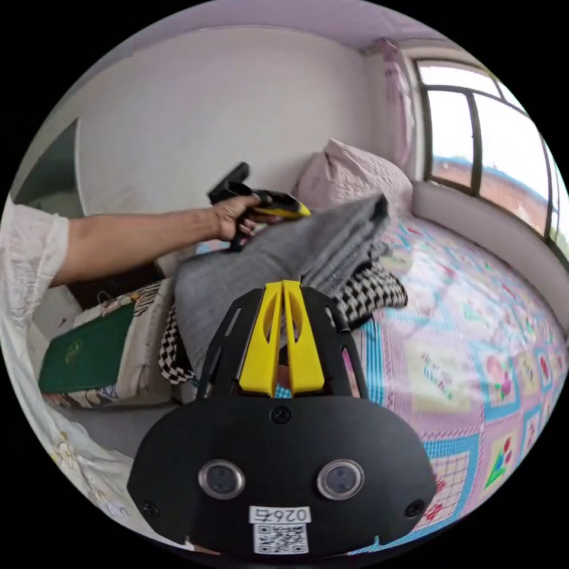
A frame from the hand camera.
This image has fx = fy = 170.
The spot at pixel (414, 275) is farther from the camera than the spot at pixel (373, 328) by 5.6 inches.
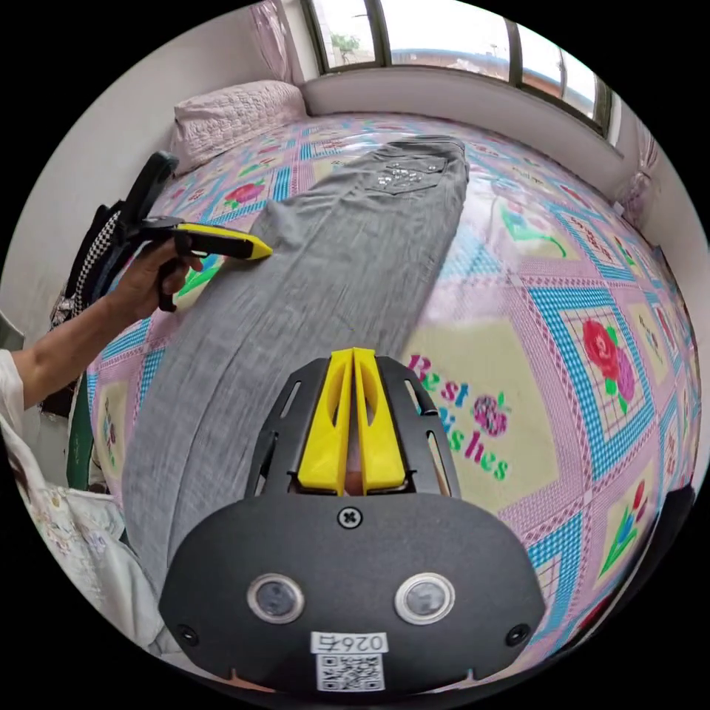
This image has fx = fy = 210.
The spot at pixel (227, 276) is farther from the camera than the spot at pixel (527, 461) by 3.6 inches.
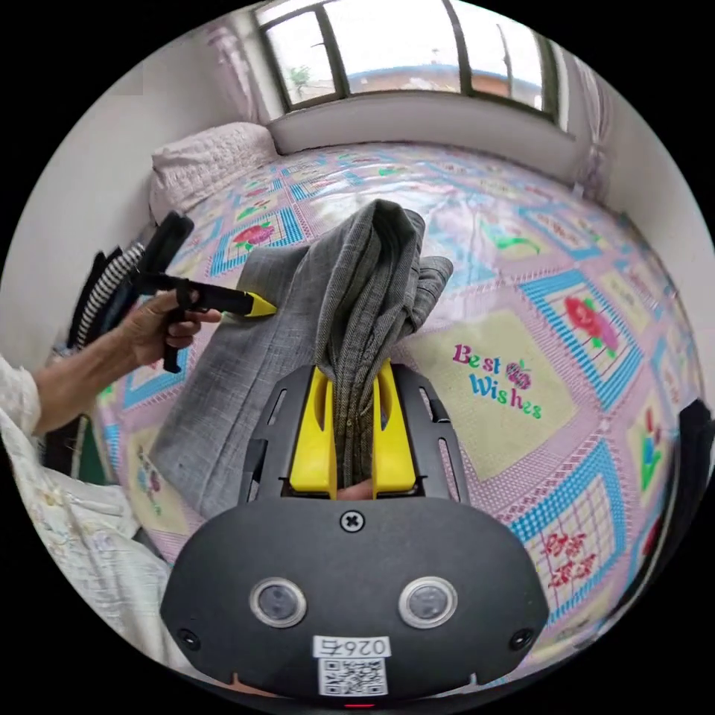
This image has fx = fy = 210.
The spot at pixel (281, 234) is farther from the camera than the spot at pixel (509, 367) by 7.9 inches.
